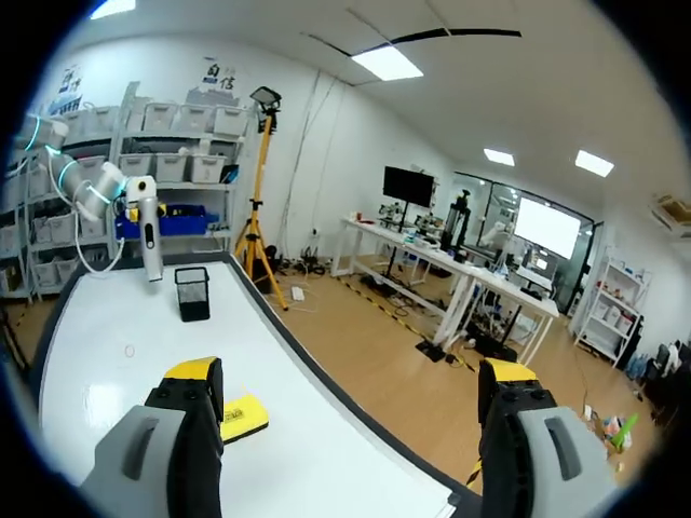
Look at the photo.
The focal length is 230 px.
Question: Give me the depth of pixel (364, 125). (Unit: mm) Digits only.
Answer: 2980

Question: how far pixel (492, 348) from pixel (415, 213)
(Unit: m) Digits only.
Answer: 2.885

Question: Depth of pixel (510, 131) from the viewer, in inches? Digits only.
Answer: 94.7

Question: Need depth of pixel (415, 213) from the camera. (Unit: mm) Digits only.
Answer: 4077

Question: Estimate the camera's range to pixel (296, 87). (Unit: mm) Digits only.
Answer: 2095

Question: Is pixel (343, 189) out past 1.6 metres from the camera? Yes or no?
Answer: yes

